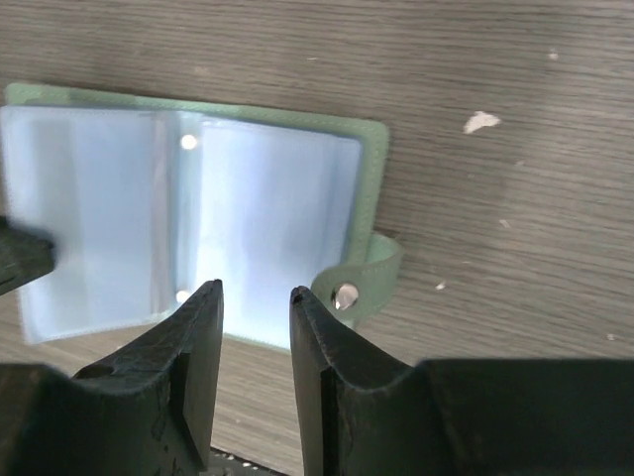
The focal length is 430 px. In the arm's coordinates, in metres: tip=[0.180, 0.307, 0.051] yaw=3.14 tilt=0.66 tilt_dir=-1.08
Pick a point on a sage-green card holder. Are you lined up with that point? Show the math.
Sage-green card holder: at (179, 193)
Going straight down, the gripper lands at: (284, 262)
Offset right in the image ~ -0.045 m
Offset up in the image ~ 0.027 m
Image right, in the arm's axes = (cos(yaw), sin(yaw)) = (cos(3.14), sin(3.14)) = (-1.000, 0.002)
Image up, in the arm's axes = (-sin(yaw), cos(yaw)) = (-0.002, -1.000)
Move = offset right * image right + offset up * image up = -0.045 * (-1.000, 0.002) + 0.027 * (-0.002, -1.000) = (0.045, -0.027) m
Target = tip + move = (0.180, 0.307) + (0.045, -0.027) = (0.225, 0.280) m
Distance to move = sqrt(0.045**2 + (-0.027)**2) = 0.052 m
Lined up (within 0.02 m)? 0.052 >= 0.02, so no
